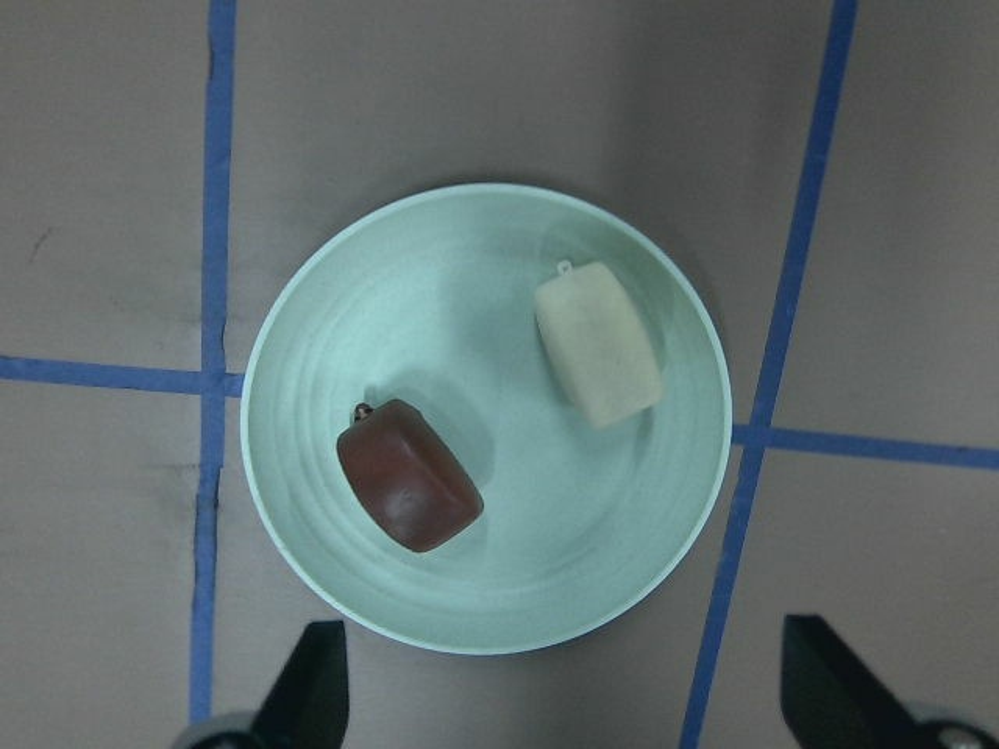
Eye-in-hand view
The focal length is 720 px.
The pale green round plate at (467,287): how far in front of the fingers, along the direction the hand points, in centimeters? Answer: 15.2 cm
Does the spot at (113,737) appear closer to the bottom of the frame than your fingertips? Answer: Yes
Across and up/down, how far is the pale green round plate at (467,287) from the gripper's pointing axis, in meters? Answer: Left 0.028 m; up 0.080 m
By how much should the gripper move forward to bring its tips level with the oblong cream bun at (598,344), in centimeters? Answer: 12.7 cm
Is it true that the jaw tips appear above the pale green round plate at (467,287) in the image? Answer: No
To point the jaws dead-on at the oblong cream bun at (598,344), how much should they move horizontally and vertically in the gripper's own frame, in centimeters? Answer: Right 2.4 cm; up 5.7 cm
